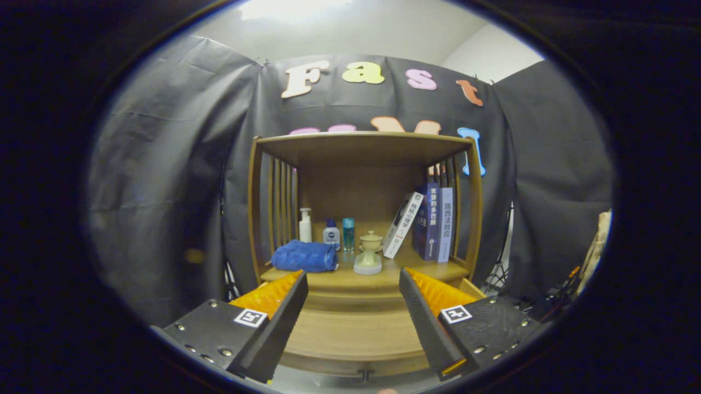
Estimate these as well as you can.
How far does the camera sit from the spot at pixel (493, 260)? 77 centimeters
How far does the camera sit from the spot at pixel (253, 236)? 35 centimeters
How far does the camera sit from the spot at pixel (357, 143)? 42 centimeters
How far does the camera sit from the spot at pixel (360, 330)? 31 centimeters
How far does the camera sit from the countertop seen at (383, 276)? 41 centimeters
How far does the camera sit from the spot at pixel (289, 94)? 73 centimeters
